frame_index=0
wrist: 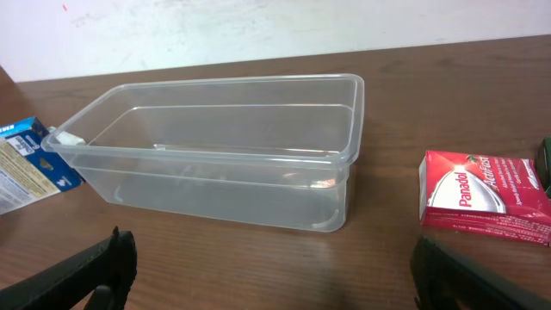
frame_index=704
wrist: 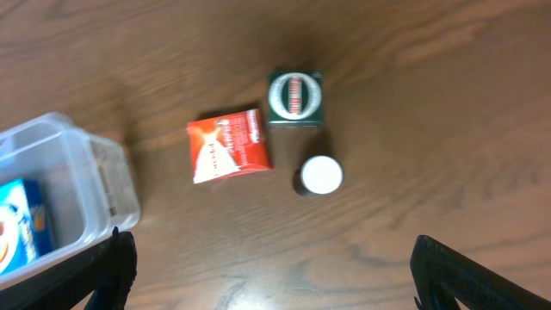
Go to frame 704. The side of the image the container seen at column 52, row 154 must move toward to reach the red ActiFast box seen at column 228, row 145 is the right.
